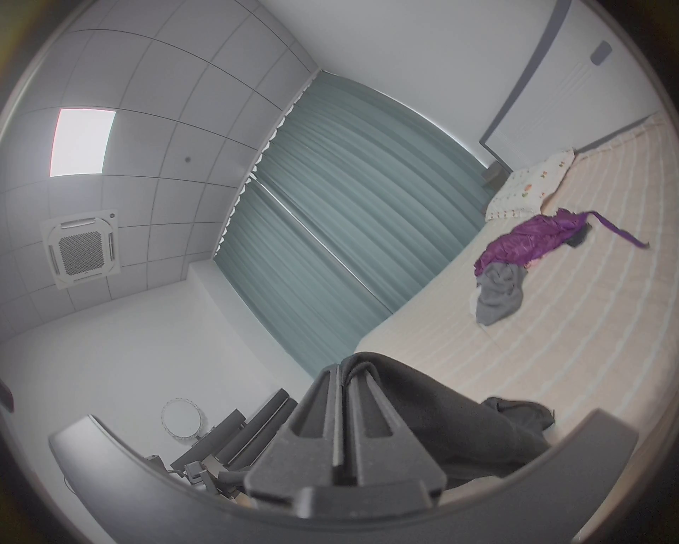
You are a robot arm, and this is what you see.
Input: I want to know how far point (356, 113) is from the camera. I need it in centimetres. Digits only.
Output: 157.8
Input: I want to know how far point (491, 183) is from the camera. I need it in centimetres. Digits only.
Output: 124.9
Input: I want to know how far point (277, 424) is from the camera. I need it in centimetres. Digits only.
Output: 176.1
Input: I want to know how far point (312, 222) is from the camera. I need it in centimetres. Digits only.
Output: 202.2
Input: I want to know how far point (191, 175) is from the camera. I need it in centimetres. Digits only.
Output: 157.1
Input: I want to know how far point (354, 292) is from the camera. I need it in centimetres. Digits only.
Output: 201.2
